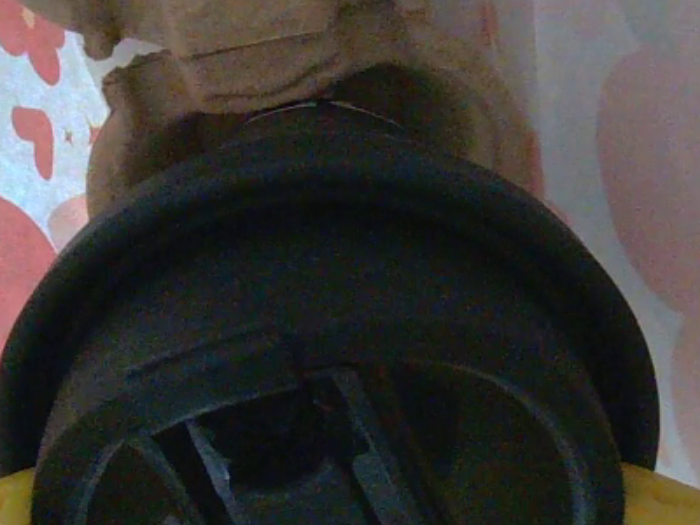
camera to the point at column 170, row 277 distance pls
[A] 0.141 meters
[B] 0.075 meters
Answer:
[B] 0.075 meters
What's the distance to the point at column 441, row 384 from the camera position?
[A] 0.070 meters
[B] 0.115 meters
[C] 0.043 meters
Answer:
[A] 0.070 meters
Could you estimate how far the point at column 149, row 219 is from the camera?
[A] 0.209 meters
[B] 0.126 meters
[C] 0.076 meters
Answer:
[C] 0.076 meters
Compared with the point at column 601, row 496, is the point at column 4, row 125 farther from the camera?
[A] Yes
[B] No
Answer:
[A] Yes
0.2 meters: is the point at column 179, row 349 farther than that from the camera?
[A] No
[B] Yes
Answer:
[A] No
